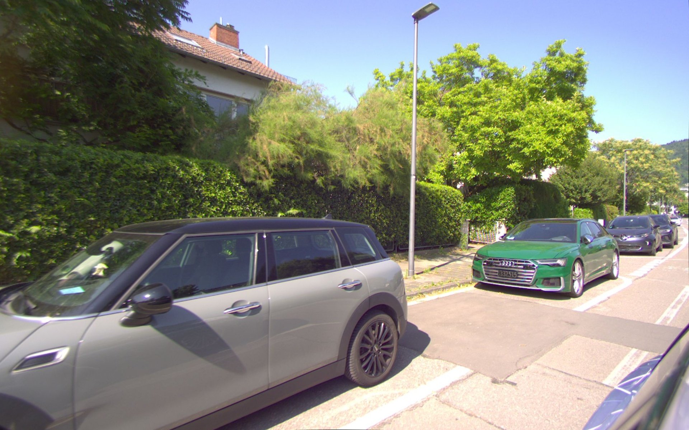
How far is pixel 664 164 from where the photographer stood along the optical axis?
3839 cm

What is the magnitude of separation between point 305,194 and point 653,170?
4831 centimetres

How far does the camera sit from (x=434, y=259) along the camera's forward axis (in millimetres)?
10479

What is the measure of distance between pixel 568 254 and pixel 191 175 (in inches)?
277

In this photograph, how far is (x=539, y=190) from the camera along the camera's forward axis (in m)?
18.2

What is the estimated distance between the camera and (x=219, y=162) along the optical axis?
7274mm

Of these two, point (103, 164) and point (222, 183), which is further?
point (222, 183)

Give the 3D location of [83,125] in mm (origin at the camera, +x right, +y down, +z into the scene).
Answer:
(-6308, -2022, 8777)

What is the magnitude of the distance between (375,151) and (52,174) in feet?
21.7

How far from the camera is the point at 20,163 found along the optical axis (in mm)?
5187

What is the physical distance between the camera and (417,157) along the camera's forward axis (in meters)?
8.63

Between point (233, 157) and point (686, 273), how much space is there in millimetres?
11503

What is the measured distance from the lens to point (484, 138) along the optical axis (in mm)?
14188

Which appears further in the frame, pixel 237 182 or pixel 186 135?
pixel 186 135

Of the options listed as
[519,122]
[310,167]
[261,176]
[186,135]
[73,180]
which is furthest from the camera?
[519,122]

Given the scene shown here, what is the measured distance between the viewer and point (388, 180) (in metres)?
9.83

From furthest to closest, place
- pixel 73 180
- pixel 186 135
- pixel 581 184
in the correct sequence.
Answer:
pixel 581 184
pixel 186 135
pixel 73 180

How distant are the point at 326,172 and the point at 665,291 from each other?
723 cm

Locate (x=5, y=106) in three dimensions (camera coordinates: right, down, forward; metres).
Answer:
(-7.44, -2.24, 7.93)

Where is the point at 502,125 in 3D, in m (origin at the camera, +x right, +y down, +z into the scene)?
(7.59, -3.83, 16.67)

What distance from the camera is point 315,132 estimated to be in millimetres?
7746

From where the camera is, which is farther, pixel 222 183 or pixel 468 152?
pixel 468 152

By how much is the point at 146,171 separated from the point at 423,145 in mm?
5992
